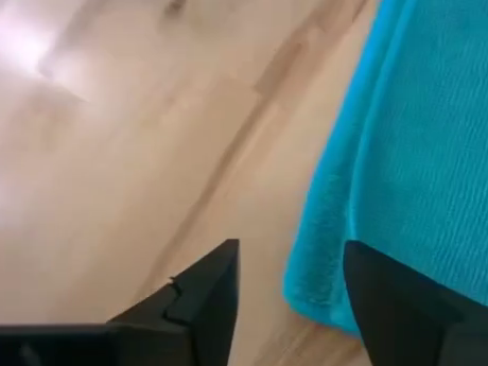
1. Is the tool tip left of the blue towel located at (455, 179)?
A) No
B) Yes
B
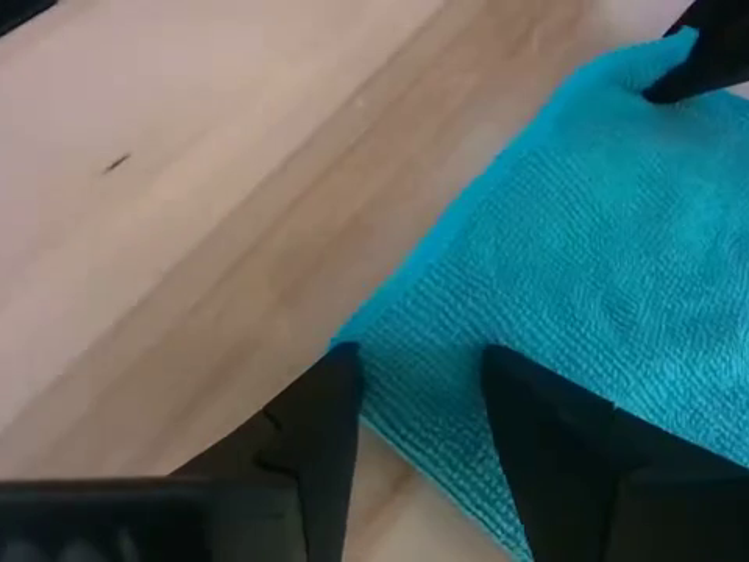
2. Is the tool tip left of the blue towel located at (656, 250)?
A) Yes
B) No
A
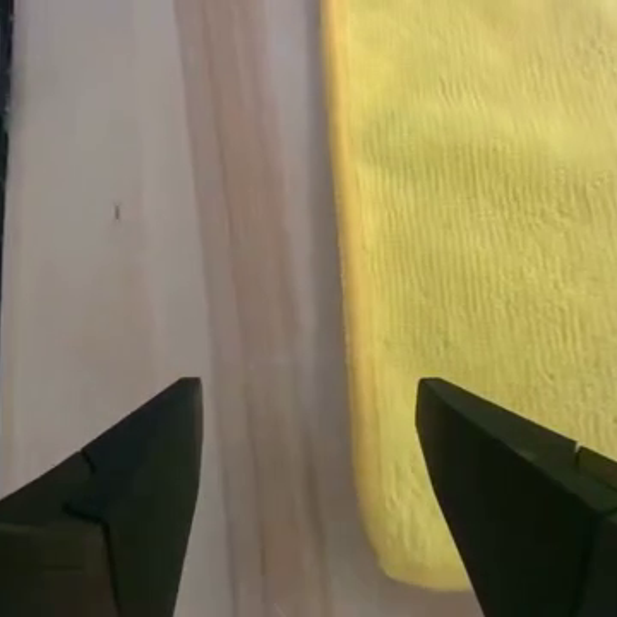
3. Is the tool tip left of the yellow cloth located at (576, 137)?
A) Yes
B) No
A
